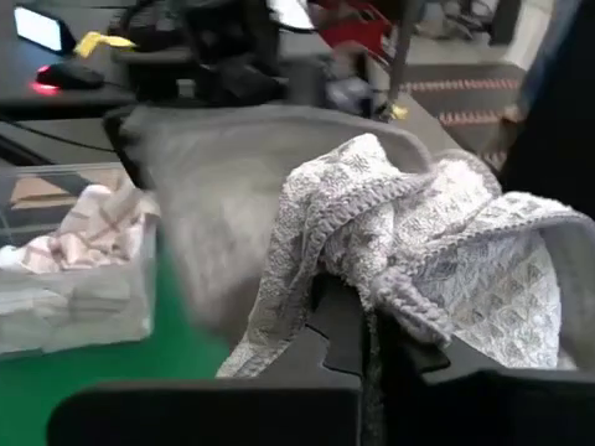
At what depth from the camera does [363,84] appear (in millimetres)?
291

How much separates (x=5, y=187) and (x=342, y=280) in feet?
1.768

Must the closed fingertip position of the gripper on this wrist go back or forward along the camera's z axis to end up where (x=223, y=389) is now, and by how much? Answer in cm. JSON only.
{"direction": "back", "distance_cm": 7.3}

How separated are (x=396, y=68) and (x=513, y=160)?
1115mm

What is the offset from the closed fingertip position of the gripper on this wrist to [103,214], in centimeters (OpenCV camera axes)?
(-22.9, -2.7, 34.3)

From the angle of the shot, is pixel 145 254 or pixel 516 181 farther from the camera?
pixel 516 181

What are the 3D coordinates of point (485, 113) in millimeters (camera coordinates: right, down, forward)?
(1372, -801, 2828)

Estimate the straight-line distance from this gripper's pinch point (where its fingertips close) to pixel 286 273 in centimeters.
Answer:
2.2

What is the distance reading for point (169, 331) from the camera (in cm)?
51.2

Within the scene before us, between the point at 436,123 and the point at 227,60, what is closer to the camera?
the point at 227,60

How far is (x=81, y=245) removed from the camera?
44.1cm

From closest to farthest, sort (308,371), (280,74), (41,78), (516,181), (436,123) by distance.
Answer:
(308,371)
(280,74)
(41,78)
(516,181)
(436,123)

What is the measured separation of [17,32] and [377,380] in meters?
1.283

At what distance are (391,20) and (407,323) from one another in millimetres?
2759

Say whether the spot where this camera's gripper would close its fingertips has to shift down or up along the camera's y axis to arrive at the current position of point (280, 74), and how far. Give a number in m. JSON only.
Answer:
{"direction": "up", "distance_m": 0.122}

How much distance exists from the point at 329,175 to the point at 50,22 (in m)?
1.094

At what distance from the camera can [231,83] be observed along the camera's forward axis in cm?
28.2

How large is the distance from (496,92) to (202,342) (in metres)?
3.379

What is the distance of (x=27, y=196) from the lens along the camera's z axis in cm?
50.9

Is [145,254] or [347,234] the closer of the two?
[347,234]

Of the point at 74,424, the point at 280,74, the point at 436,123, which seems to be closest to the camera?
the point at 74,424

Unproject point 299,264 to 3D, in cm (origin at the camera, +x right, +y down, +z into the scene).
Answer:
(0.1, 1.1, 10.7)

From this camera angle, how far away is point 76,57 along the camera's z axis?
3.072ft

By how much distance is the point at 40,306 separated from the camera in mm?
441

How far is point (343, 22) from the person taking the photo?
2.261 meters

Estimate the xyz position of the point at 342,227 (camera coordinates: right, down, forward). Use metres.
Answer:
(0.011, 0.001, 0.098)

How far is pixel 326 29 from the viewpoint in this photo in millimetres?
2234
